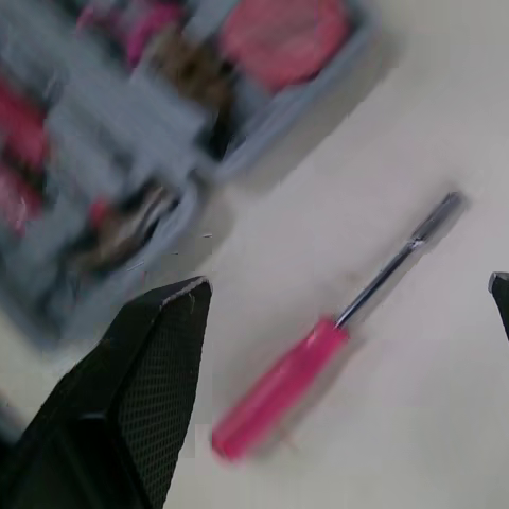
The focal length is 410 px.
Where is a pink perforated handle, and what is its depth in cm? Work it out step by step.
Position in the image: (282, 387)
Endpoints: (219, 454), (337, 328)
Apparent size = √((337 − 219)² + (454 − 328)²) = 173 px
Physical size ≈ 8.4 cm
Depth = focal length × physical size ÷ apparent size = 410 × 8.4 ÷ 173 = 19.9 cm
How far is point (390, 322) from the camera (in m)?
0.20
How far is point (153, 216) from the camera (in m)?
0.21
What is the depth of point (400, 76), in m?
0.21
